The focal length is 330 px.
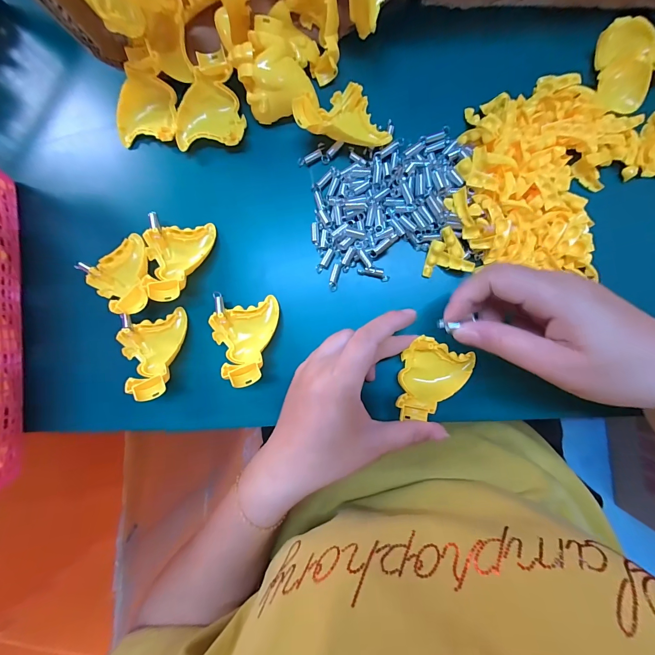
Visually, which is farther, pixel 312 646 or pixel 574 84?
pixel 574 84

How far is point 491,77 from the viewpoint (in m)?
0.304

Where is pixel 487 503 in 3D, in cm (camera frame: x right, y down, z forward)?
(11.5, 12.6, 23.5)

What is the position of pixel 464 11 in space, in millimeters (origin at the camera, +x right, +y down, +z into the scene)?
(117, -270, 280)

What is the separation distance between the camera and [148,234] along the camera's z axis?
10.92 inches

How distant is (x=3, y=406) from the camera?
26.8 centimetres

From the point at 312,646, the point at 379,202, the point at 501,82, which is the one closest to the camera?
the point at 312,646

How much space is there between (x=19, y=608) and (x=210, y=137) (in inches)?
36.03

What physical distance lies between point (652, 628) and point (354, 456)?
6.41 inches

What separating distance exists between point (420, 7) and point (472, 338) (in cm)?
28.4

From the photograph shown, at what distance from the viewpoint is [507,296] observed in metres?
0.198

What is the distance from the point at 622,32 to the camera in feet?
0.834

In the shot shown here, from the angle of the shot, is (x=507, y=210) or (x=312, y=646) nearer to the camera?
(x=312, y=646)

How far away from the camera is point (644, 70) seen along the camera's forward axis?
0.826 feet

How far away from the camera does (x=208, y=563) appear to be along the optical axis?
0.264 meters

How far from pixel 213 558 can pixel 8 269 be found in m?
0.296

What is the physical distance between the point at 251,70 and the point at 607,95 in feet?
0.925

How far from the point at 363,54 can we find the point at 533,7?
142 mm

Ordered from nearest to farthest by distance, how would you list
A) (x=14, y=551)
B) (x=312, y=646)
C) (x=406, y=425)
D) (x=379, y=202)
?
(x=312, y=646)
(x=406, y=425)
(x=379, y=202)
(x=14, y=551)

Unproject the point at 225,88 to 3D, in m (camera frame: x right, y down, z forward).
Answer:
(-0.086, -0.202, 0.278)

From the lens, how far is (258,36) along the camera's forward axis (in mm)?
246

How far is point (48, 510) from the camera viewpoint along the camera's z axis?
68.3 centimetres

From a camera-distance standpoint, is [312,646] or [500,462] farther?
[500,462]
